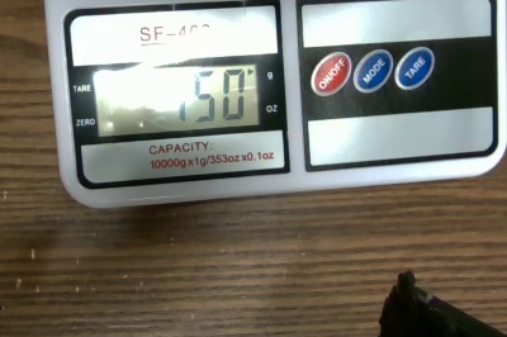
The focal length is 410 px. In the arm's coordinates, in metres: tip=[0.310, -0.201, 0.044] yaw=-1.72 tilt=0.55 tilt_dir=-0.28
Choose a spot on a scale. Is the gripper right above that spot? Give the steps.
Scale: at (279, 63)
Where the gripper would land: (181, 266)
Error right in the picture: about 0.029 m
Error up in the picture: about 0.067 m
Picture right, in the arm's axes = (cos(yaw), sin(yaw)) = (cos(-1.72), sin(-1.72)) = (-0.149, -0.989)
Picture up, in the arm's axes = (-sin(yaw), cos(yaw)) = (0.989, -0.149)
Move = error right * picture right + error up * picture up = 0.029 * (-0.149, -0.989) + 0.067 * (0.989, -0.149) = (0.062, -0.039) m
Goal = tip + move = (0.310, -0.201) + (0.062, -0.039) = (0.372, -0.240) m
Length of the move = sqrt(0.062^2 + (-0.039)^2) = 0.073 m
Lined up (within 0.02 m)? 0.073 >= 0.02, so no
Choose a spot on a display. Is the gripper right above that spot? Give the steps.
Display: at (152, 100)
Where the gripper would land: (181, 266)
Error right in the picture: about -0.011 m
Error up in the picture: about 0.055 m
Picture right, in the arm's axes = (cos(yaw), sin(yaw)) = (cos(-1.72), sin(-1.72)) = (-0.149, -0.989)
Picture up, in the arm's axes = (-sin(yaw), cos(yaw)) = (0.989, -0.149)
Move = error right * picture right + error up * picture up = -0.011 * (-0.149, -0.989) + 0.055 * (0.989, -0.149) = (0.056, 0.003) m
Goal = tip + move = (0.310, -0.201) + (0.056, 0.003) = (0.366, -0.198) m
Length of the move = sqrt(0.056^2 + 0.003^2) = 0.056 m
Lined up (within 0.02 m)? 0.056 >= 0.02, so no
